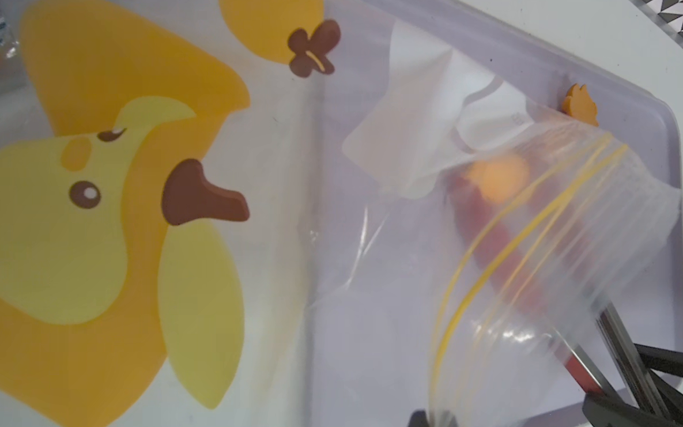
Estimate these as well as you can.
farther item, the surface at [661, 60] vs the surface at [91, 133]: surface at [661, 60]
farther item, the surface at [391, 30] vs the surface at [149, 36]: surface at [391, 30]
the surface at [129, 32] ↔ the surface at [91, 133] distance (millimetres): 43
the surface at [129, 32] range from camera (millimetres): 179
depth of the surface at [163, 40] (millimetres): 186
distance between the surface at [661, 60] and the surface at [163, 40] (millimetres): 493
the surface at [155, 78] depth (millimetres): 185
the surface at [155, 78] distance from the surface at [391, 30] (millimetres): 132
